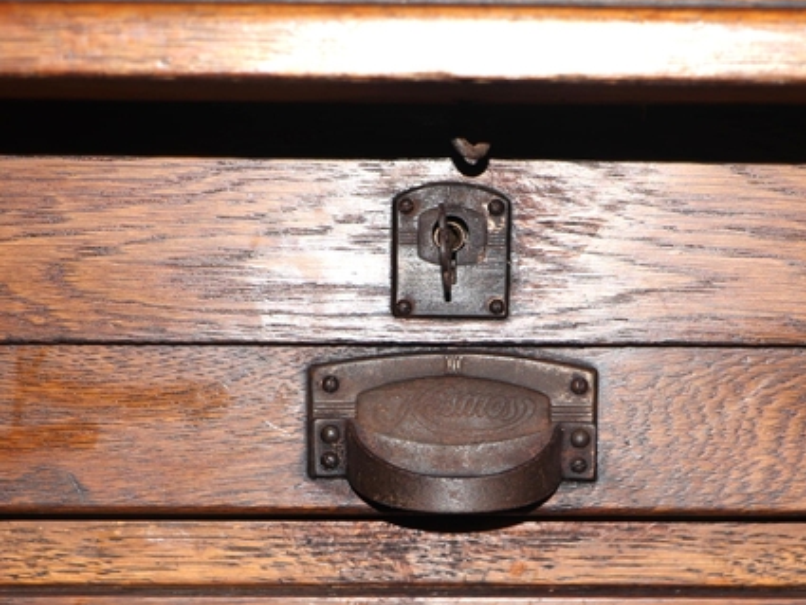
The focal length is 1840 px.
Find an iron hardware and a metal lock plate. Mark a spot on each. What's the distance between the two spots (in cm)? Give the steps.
Iron hardware: pixel (454, 429), depth ≈ 62.9 cm
Metal lock plate: pixel (452, 251), depth ≈ 63.0 cm
Difference across the image ≈ 6.1 cm
Depth difference = 63.0 - 62.9 = 0.1 cm
Distance = √(difference across the image² + depth difference²) = √(6.1² + 0.1²) = 6.1 cm
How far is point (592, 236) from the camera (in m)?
0.635
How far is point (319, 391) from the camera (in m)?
0.639
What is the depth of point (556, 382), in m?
0.639
